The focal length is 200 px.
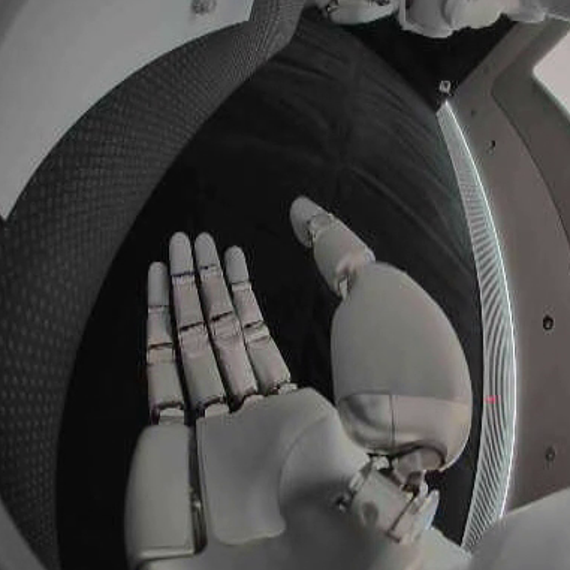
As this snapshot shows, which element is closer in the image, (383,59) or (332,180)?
(332,180)

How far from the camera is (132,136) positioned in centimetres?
15.5

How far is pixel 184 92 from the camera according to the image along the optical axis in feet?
0.67

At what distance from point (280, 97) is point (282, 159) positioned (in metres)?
0.36

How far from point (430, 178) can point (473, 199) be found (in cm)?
66.2

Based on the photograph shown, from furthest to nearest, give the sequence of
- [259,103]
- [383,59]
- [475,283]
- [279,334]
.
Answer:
[383,59] → [475,283] → [259,103] → [279,334]

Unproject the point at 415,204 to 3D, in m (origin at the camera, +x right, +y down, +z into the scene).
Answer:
(0.748, -0.372, 0.972)

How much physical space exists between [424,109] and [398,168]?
4.654 ft

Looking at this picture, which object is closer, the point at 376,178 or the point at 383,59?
the point at 376,178

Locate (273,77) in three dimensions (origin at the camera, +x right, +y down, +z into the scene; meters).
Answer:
(-0.080, -0.913, 0.876)

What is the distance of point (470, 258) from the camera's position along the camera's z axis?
110.9 centimetres

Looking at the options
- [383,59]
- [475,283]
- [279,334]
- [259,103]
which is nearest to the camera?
[279,334]

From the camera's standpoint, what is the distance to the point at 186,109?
9.02 inches

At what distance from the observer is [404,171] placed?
1.02m

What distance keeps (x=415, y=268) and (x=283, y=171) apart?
70.8 centimetres

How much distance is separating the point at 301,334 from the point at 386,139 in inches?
44.69

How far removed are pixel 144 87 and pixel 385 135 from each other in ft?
4.47

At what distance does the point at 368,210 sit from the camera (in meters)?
0.83

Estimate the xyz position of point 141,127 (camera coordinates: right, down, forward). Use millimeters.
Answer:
(-160, -135, 162)

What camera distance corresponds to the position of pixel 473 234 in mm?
1205

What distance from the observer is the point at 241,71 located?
0.32m

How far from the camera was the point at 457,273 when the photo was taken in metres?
0.98
